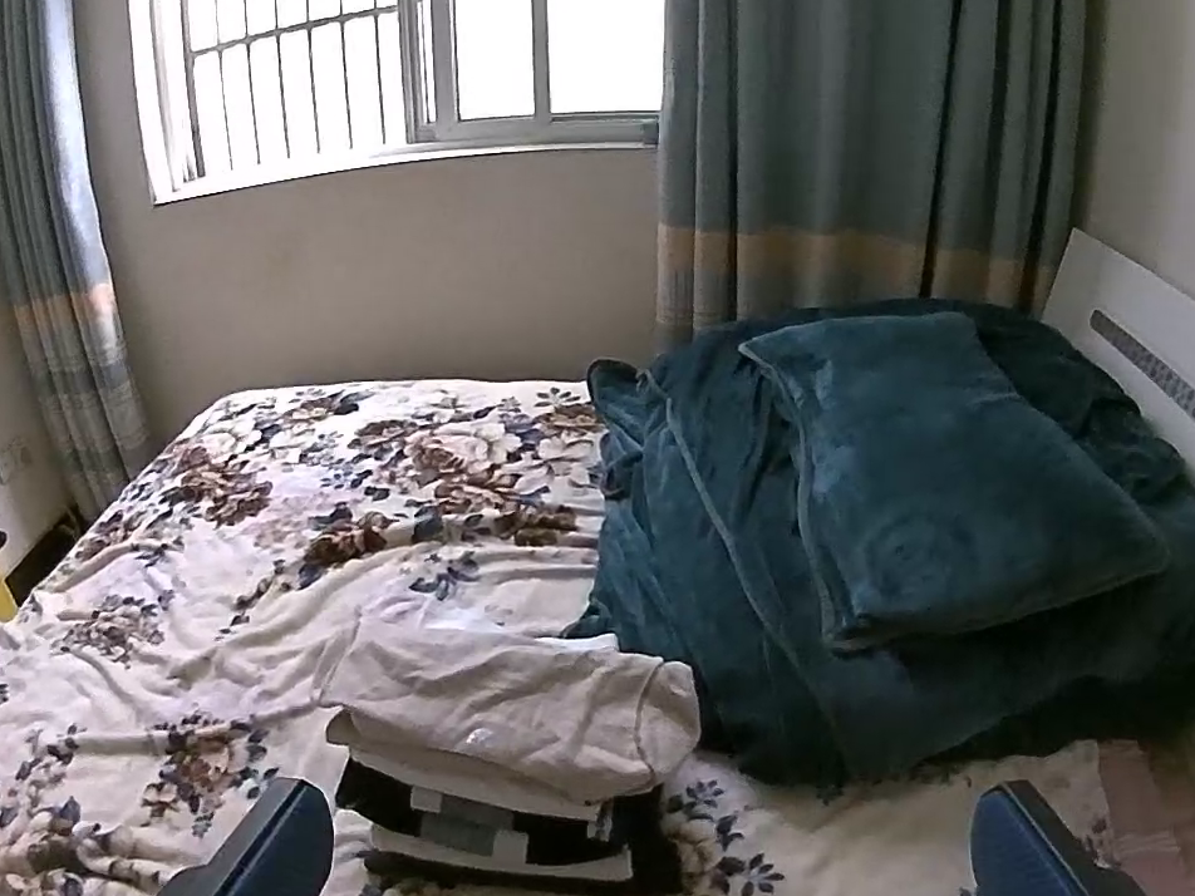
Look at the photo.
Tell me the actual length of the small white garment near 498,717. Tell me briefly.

Best guess, 33.2 centimetres.

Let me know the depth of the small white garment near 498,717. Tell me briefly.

65.2 centimetres from the camera.

